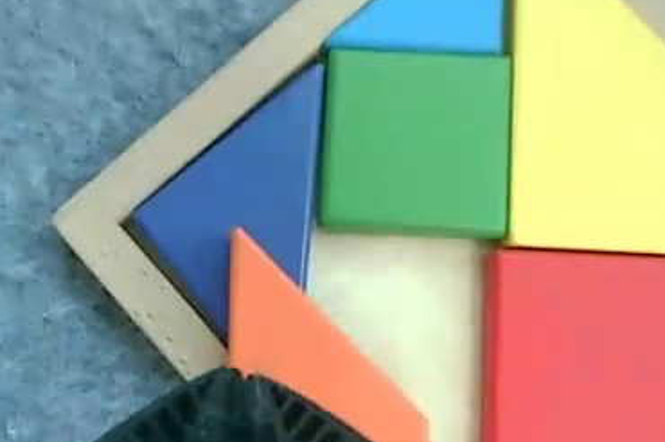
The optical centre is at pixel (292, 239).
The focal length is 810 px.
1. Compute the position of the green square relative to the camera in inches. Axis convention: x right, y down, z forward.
[0.9, -0.6, 6.1]
